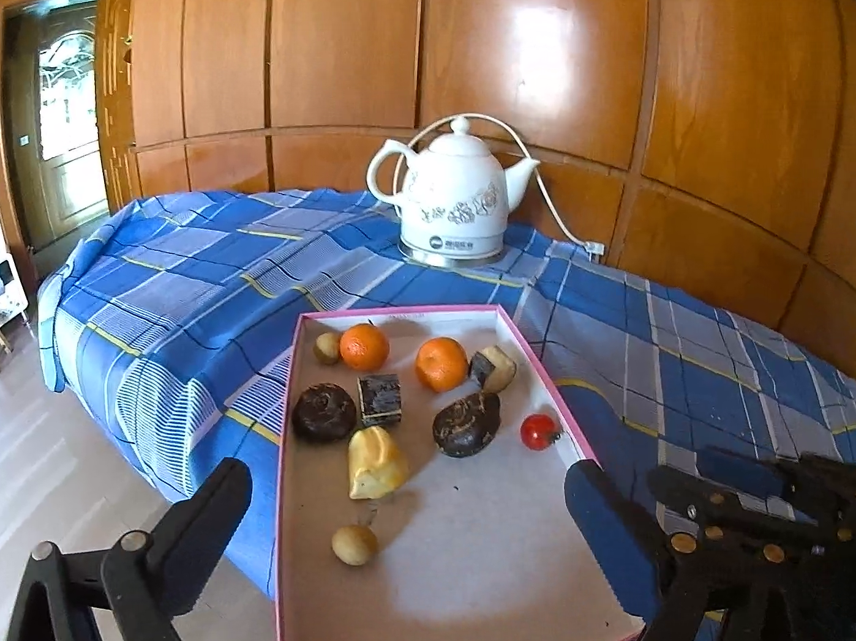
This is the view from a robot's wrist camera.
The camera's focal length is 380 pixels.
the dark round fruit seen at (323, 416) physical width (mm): 44
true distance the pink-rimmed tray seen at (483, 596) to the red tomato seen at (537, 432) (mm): 114
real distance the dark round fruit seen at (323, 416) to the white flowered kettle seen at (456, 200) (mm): 324
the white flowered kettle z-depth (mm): 437
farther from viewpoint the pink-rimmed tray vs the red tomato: red tomato
